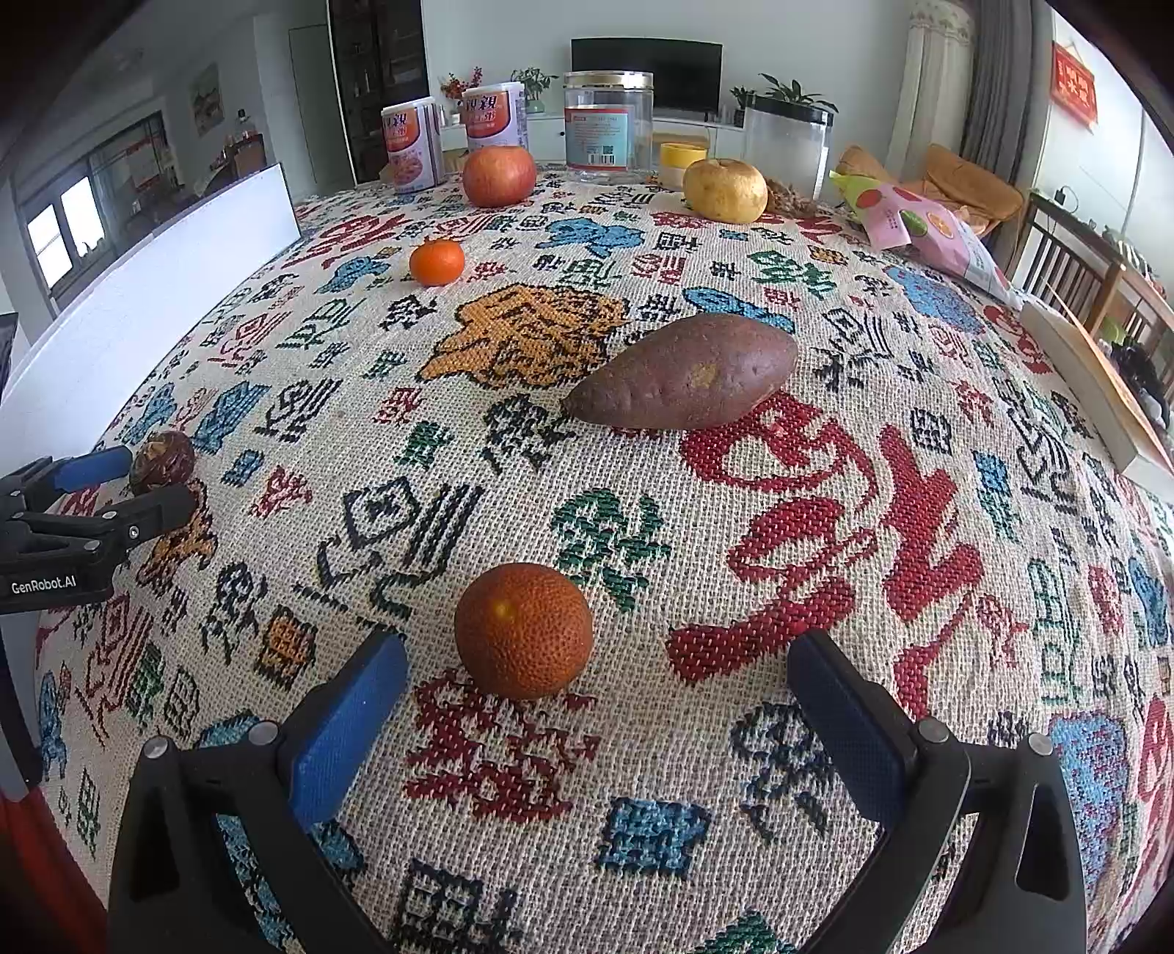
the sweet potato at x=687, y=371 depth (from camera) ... 0.13 m
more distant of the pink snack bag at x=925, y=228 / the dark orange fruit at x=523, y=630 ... the pink snack bag
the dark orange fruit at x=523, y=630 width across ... 0.03 m
